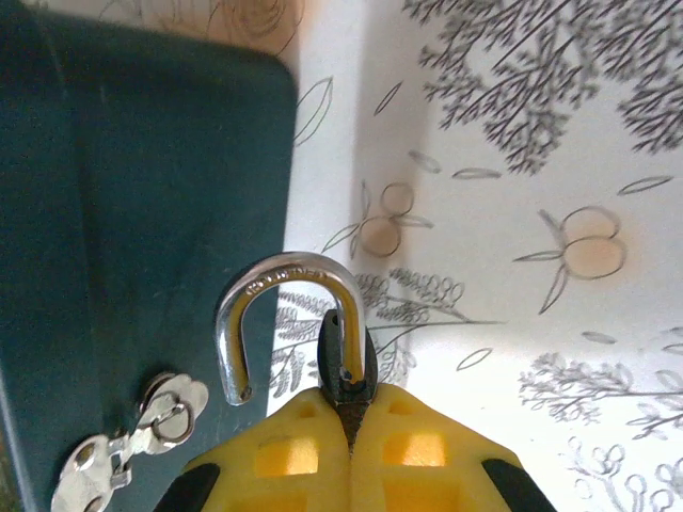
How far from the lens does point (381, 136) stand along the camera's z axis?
9.9 centimetres

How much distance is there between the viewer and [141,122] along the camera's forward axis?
0.241 feet

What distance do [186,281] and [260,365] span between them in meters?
0.055

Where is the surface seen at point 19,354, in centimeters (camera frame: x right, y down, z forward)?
(-5.3, 1.6, 6.7)

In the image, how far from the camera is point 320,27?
0.326 ft

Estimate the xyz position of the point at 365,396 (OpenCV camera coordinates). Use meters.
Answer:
(0.004, 0.029, 0.086)

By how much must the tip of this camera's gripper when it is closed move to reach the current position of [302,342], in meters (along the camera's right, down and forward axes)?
(-0.014, -0.008, 0.039)

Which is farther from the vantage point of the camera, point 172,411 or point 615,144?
point 172,411

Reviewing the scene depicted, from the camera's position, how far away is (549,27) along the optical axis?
77 mm

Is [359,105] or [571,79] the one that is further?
[359,105]

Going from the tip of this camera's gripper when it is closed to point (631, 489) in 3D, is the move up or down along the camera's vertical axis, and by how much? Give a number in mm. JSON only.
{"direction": "down", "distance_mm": 17}

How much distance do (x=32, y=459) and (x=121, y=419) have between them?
1.6 cm

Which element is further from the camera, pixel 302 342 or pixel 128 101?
pixel 302 342

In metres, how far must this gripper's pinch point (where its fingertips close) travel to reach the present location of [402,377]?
0.027

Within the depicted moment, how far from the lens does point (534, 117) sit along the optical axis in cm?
8.2

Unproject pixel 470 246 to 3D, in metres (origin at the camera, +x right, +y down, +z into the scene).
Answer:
(0.029, -0.002, 0.096)

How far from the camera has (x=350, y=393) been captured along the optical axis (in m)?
0.086

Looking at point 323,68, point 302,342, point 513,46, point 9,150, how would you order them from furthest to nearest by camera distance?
1. point 302,342
2. point 323,68
3. point 513,46
4. point 9,150

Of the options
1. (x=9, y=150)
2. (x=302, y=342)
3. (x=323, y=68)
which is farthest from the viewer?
(x=302, y=342)

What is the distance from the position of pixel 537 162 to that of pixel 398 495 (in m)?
0.067

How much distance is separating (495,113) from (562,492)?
9.2cm

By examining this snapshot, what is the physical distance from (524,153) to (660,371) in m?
0.052

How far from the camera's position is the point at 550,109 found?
80 mm

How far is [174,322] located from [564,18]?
3.94 inches

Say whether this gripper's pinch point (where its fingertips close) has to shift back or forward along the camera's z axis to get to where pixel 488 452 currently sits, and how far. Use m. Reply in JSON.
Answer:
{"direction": "back", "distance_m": 0.028}

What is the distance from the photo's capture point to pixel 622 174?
78 millimetres

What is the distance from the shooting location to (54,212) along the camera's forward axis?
65 mm
